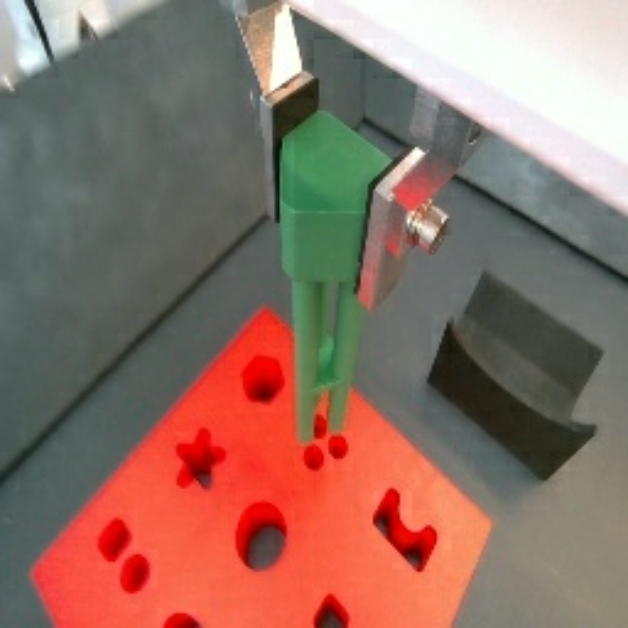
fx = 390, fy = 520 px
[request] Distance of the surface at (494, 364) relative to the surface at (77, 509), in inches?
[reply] 15.5 inches
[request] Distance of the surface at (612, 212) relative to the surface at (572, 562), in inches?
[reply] 11.1 inches
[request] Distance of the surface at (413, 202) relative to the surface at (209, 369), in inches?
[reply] 9.8 inches
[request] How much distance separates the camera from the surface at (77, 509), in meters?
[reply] 0.324 meters
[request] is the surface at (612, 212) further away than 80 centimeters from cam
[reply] nope
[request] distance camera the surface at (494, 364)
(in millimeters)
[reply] 377 millimeters
